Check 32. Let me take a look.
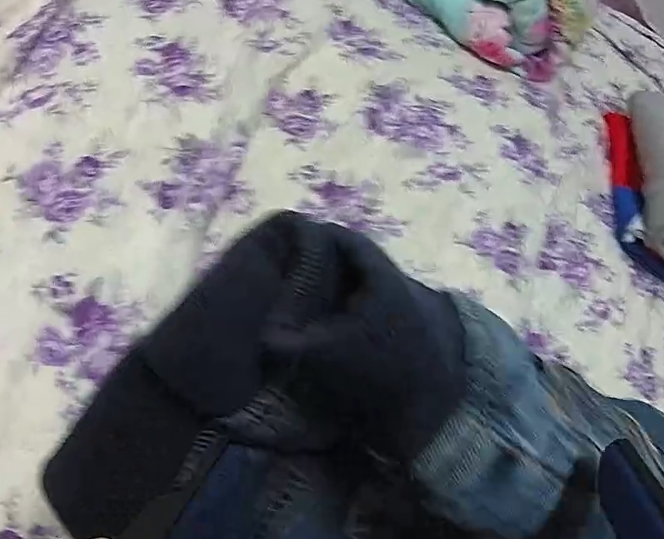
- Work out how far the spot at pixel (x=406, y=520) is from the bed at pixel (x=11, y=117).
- 25.5 cm
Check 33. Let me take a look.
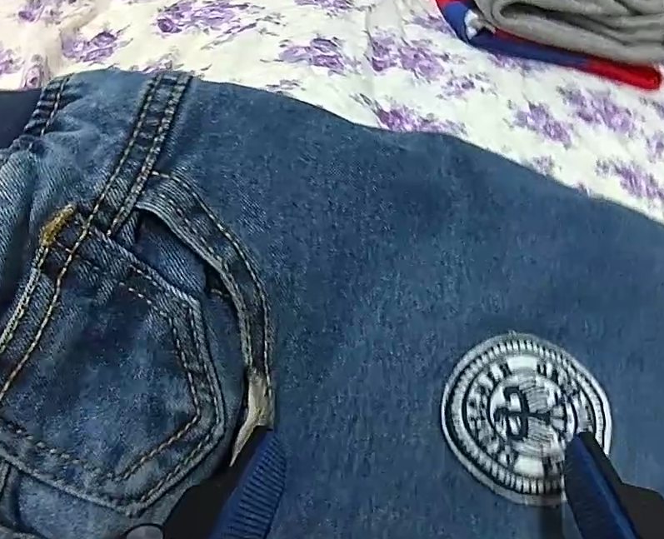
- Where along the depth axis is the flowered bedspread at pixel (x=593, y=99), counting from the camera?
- 35.9 cm
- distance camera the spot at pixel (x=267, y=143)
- 13.7 cm
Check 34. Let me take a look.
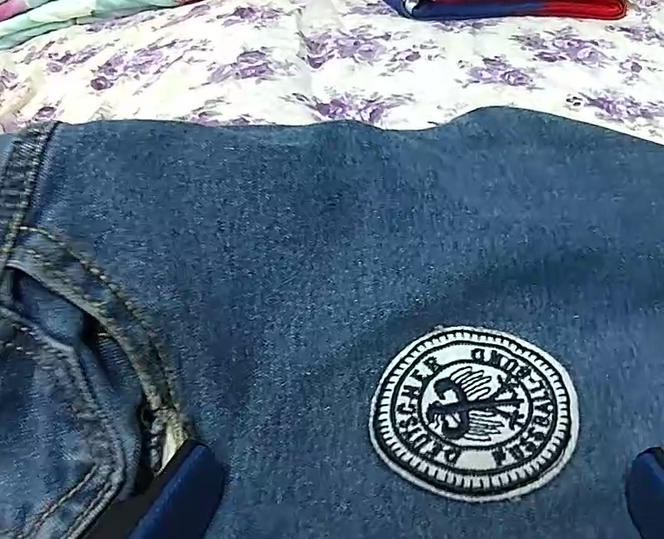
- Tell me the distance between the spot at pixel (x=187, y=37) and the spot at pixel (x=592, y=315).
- 33.2 cm
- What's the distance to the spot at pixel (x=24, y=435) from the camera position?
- 9.5 cm
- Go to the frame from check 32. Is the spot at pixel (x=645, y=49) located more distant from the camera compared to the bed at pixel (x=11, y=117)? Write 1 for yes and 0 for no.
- 1
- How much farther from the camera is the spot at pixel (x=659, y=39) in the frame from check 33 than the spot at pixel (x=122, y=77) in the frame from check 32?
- 12.6 cm
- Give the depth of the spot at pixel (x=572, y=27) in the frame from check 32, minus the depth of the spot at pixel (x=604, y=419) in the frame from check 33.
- 25.0 cm
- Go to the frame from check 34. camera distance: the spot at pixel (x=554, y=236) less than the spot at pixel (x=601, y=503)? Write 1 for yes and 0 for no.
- 0
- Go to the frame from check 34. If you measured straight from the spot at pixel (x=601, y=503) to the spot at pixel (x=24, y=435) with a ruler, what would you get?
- 12.8 cm
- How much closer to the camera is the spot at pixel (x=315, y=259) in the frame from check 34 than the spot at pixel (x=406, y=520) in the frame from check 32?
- 4.0 cm
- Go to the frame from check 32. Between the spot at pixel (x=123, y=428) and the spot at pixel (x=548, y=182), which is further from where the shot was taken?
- The spot at pixel (x=548, y=182)
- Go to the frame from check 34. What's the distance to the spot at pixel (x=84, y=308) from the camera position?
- 10.5 cm
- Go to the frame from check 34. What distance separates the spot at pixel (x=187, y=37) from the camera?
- 33.7 cm
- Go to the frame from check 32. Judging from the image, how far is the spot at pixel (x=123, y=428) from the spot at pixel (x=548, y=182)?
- 32.8 cm
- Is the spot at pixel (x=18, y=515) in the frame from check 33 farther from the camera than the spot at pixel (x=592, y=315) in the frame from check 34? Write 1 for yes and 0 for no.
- 0
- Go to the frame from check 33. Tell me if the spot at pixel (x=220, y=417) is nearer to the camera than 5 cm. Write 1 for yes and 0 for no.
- 0
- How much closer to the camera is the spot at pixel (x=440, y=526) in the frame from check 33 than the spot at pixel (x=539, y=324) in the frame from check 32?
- 19.4 cm
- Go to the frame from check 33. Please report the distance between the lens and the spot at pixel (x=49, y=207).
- 10.4 cm
